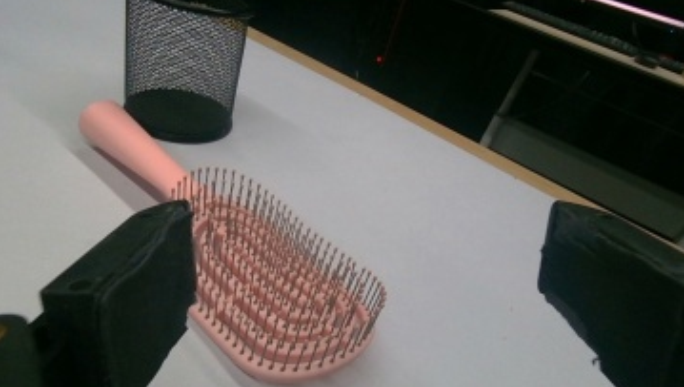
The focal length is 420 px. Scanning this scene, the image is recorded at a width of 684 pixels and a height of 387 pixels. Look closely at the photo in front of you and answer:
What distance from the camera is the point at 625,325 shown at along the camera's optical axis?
0.07 metres

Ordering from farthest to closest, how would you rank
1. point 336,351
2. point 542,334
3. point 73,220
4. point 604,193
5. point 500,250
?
point 604,193 → point 500,250 → point 542,334 → point 73,220 → point 336,351

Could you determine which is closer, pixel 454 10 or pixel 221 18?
pixel 221 18

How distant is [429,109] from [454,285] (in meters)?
1.63

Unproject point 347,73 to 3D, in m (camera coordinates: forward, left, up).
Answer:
(1.827, -0.024, 0.529)

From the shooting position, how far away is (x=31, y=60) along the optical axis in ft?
1.10

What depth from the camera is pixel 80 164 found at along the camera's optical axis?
0.25 metres

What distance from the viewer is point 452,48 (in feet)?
5.53

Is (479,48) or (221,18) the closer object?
(221,18)

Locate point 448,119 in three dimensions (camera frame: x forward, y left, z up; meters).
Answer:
(1.763, -0.449, 0.314)

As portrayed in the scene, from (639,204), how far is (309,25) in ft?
4.51

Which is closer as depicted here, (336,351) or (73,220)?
(336,351)

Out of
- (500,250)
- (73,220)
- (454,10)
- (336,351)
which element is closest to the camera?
(336,351)

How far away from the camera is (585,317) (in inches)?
3.21

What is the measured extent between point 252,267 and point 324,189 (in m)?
0.11

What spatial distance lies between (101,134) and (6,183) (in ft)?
0.18

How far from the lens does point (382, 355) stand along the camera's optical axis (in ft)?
0.67

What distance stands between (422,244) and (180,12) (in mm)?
216

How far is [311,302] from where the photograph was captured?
0.20 metres

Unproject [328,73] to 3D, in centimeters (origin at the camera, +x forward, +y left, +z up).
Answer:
(58.5, 1.9, 17.0)

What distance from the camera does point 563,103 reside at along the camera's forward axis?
160.2 centimetres

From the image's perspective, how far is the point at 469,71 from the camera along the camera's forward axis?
5.449 ft

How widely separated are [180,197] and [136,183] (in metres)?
0.05
